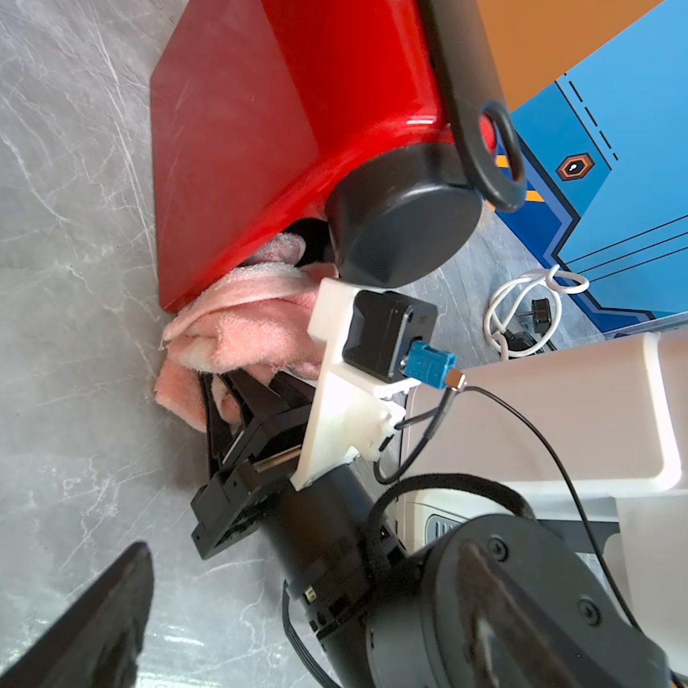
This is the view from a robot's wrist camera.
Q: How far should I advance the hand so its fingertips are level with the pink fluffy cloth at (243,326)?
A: Around 11.2 cm forward.
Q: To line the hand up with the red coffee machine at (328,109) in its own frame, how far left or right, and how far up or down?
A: Shift 0.8 cm right and 9.5 cm up.
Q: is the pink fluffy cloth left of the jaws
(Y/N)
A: Y
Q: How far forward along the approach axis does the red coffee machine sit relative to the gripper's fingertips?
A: About 10.4 cm along the axis.
